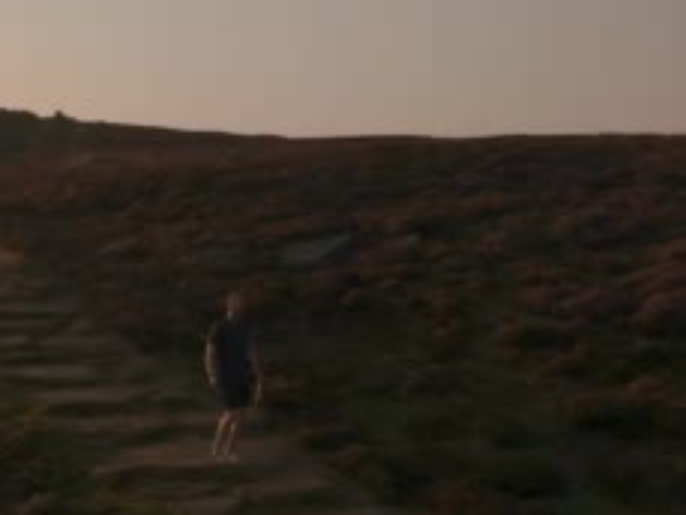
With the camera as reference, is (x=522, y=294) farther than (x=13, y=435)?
Yes

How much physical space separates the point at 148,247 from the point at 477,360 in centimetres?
1154

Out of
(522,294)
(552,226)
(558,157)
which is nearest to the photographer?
(522,294)

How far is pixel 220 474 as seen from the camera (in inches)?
738

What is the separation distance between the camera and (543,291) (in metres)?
27.3

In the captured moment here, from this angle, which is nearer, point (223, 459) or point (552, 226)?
point (223, 459)

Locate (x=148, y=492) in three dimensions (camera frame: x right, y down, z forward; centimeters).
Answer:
(-229, 276, 1817)

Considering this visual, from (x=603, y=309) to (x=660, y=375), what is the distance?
3583mm

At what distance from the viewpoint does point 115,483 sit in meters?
18.5

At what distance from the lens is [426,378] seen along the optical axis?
74.8 ft

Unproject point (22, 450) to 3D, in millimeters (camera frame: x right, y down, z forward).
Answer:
(-4126, 2491, 19770)

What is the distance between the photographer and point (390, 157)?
45284 millimetres

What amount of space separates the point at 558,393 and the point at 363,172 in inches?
834

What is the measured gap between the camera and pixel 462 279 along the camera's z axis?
95.3 feet

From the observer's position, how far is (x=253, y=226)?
3507cm

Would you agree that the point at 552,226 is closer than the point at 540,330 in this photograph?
No

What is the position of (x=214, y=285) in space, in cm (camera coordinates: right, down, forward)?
(-245, 54, 2936)

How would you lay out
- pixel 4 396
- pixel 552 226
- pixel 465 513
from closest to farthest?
pixel 465 513
pixel 4 396
pixel 552 226

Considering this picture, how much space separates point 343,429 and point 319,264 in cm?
1106

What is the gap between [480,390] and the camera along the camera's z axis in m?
22.4

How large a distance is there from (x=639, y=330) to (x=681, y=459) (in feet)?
19.7

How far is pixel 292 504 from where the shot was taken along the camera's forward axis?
58.7 ft

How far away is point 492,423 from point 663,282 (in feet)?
24.8
